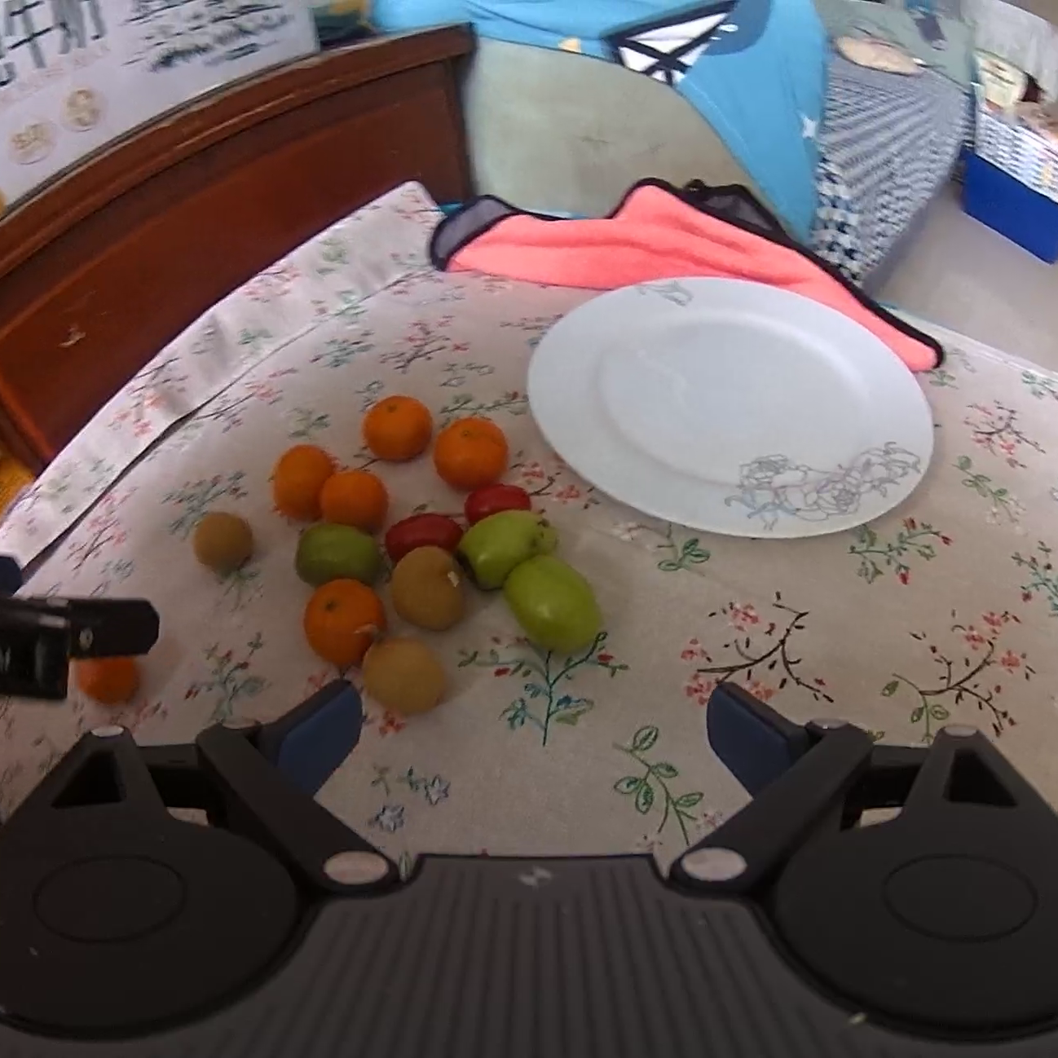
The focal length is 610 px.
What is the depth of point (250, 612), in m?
0.242
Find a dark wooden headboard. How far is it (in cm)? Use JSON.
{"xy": [46, 312], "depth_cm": 26.5}
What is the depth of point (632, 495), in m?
0.240
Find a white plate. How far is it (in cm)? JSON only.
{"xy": [720, 404], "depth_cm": 28.3}
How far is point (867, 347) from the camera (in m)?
0.291
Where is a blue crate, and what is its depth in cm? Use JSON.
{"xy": [997, 199], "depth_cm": 107.2}
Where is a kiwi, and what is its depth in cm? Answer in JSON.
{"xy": [403, 676], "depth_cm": 19.6}
